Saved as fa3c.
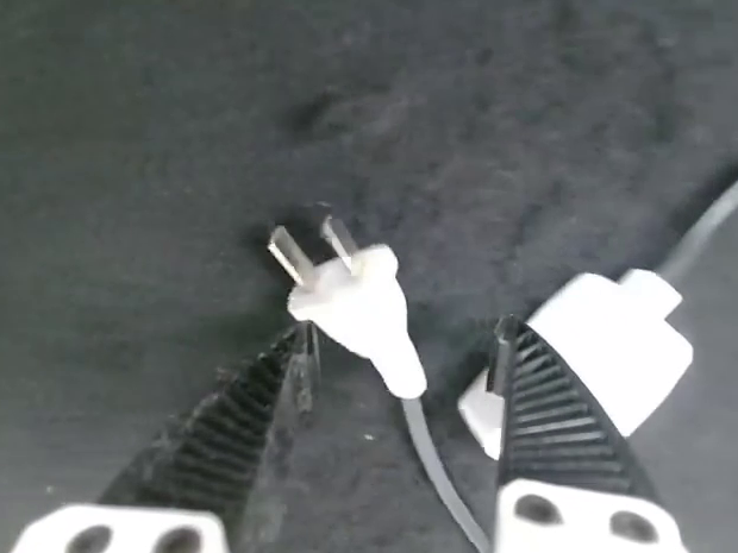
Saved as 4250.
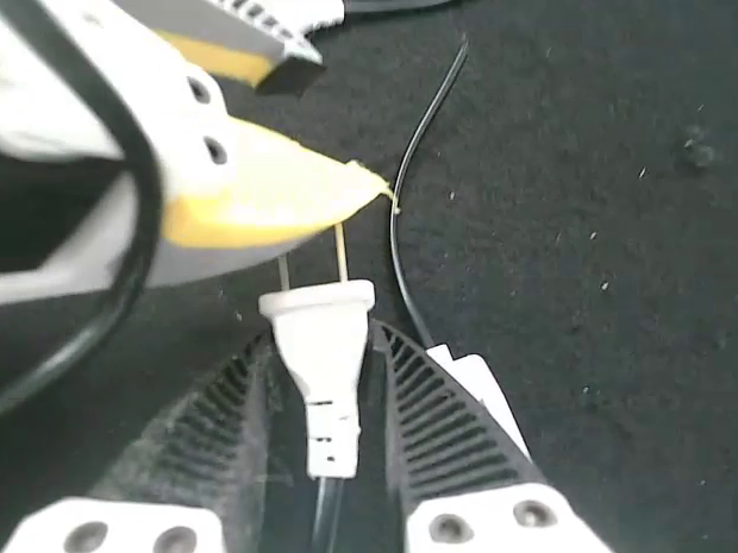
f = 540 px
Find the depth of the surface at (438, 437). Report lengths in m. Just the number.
0.093
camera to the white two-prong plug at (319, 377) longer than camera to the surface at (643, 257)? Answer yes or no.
No
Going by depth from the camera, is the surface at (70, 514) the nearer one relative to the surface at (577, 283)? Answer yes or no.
Yes
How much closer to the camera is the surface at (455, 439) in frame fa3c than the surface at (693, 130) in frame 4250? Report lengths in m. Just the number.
0.112
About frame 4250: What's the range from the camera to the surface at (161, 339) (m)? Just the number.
0.187
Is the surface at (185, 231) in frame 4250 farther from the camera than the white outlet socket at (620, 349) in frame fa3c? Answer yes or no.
No
